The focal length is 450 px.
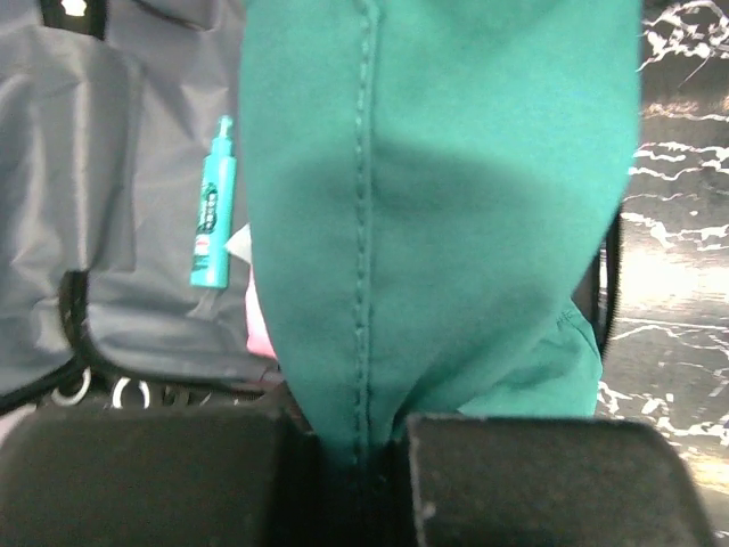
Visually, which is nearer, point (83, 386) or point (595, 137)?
point (595, 137)

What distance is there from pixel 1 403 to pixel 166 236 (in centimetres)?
18.8

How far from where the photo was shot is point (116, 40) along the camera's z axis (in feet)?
1.28

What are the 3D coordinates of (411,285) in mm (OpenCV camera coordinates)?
(8, 1, 83)

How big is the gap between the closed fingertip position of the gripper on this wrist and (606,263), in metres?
0.19

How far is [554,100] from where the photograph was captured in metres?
0.08

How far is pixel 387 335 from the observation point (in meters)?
0.08

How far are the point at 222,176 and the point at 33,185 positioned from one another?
0.16 metres

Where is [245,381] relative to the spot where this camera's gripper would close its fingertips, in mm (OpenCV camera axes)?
(-88, 58, 183)

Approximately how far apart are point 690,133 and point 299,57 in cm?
40.8

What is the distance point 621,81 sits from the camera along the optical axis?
0.292 feet

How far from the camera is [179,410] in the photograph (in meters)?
0.03

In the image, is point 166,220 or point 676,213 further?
point 166,220

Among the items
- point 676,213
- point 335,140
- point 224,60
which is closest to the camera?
point 335,140

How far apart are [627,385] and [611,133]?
0.35 meters

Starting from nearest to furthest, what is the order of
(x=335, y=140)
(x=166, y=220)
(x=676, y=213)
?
(x=335, y=140)
(x=676, y=213)
(x=166, y=220)

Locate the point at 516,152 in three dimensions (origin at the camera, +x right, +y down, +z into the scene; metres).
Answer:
(0.027, -0.023, 0.080)

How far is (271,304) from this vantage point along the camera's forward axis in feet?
0.30

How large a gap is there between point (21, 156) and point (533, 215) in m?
0.45

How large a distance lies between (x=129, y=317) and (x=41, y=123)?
0.582ft

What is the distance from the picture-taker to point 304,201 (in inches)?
3.37

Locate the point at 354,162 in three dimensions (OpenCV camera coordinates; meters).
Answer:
(-0.002, -0.021, 0.080)

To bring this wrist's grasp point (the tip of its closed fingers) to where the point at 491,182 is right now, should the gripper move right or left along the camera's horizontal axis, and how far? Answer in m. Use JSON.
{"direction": "right", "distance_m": 0.025}

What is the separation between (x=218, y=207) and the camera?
0.43 m

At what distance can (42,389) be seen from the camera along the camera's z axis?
37.2 cm

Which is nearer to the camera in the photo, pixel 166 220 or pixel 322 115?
pixel 322 115

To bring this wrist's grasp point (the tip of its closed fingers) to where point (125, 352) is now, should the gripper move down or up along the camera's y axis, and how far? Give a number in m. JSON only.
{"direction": "down", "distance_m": 0.043}
